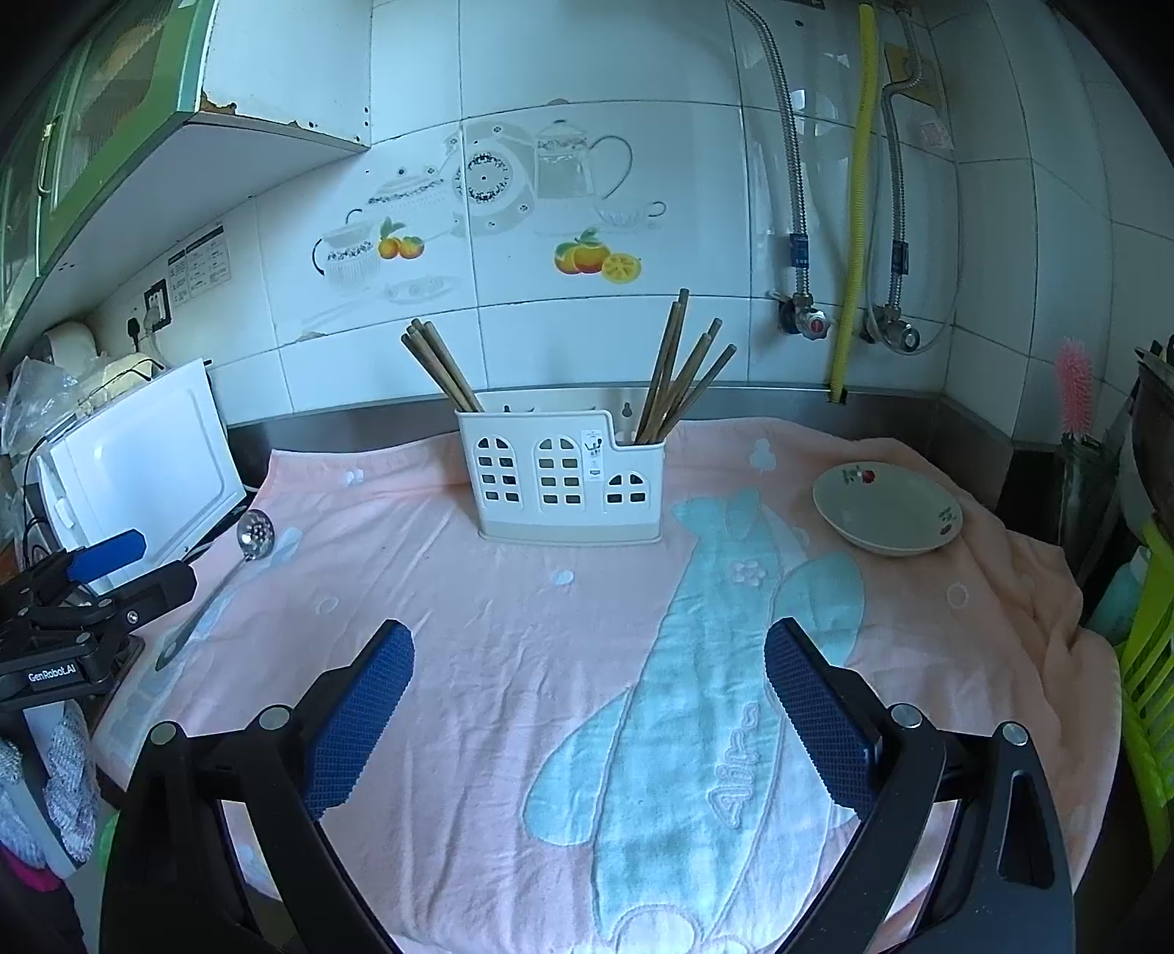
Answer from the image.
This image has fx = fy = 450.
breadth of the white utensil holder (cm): 19
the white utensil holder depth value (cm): 42
